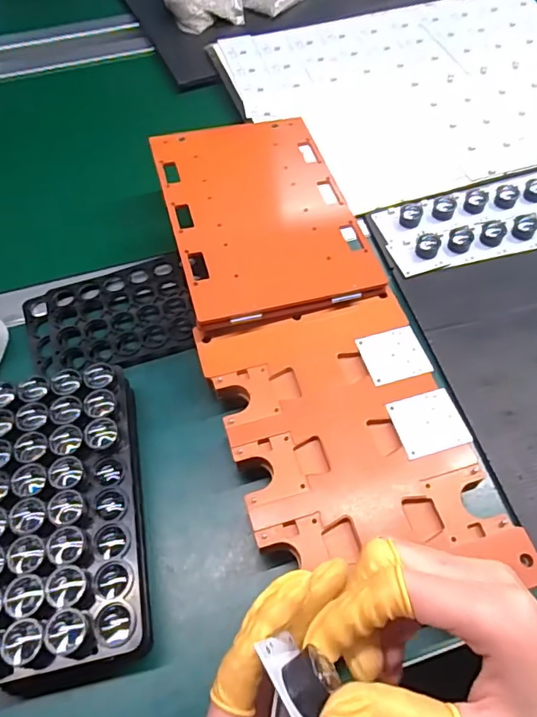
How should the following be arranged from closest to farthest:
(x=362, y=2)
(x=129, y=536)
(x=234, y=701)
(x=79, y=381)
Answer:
1. (x=234, y=701)
2. (x=129, y=536)
3. (x=79, y=381)
4. (x=362, y=2)

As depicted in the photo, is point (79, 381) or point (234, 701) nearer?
point (234, 701)

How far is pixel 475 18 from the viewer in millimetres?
714

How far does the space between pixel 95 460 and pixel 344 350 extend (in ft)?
0.653

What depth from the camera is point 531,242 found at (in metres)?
0.483

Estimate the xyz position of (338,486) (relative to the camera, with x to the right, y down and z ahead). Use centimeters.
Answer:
(4.7, 8.6, 33.9)

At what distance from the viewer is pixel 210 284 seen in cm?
40.5

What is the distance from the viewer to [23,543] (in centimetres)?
30.8

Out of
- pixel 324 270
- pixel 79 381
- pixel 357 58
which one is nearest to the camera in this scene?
pixel 79 381

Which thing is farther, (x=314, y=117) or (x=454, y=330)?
(x=314, y=117)

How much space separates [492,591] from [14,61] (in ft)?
2.874

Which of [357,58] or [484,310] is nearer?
[484,310]

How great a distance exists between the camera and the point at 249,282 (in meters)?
0.409

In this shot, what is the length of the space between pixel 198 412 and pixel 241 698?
239mm

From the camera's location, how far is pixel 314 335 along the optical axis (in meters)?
0.404

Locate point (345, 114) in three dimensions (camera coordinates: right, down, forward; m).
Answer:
(0.092, -0.294, 0.608)

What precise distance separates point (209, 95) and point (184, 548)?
2.174ft

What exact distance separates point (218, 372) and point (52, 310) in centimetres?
17.9

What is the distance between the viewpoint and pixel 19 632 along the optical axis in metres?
0.281

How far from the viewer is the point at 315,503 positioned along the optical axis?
334 mm

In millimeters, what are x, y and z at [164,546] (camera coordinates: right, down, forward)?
(-73, 131, 353)

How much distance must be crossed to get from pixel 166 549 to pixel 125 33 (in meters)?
0.750

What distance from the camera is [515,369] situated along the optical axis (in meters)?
0.414
